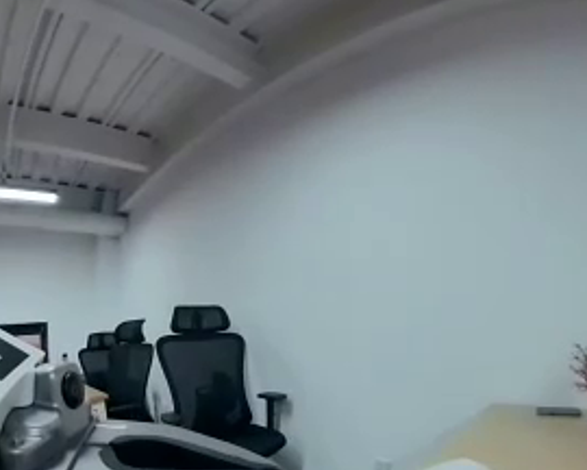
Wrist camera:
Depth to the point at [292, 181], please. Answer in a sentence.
It's roughly 208 centimeters from the lens.

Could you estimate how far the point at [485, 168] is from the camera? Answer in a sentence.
The camera is 123 centimeters from the point at [485, 168].

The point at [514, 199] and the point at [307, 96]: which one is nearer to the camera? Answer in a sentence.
It's the point at [514, 199].

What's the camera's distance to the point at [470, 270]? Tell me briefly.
Roughly 117 centimeters from the viewpoint.

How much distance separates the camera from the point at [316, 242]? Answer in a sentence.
It's roughly 183 centimeters from the lens.

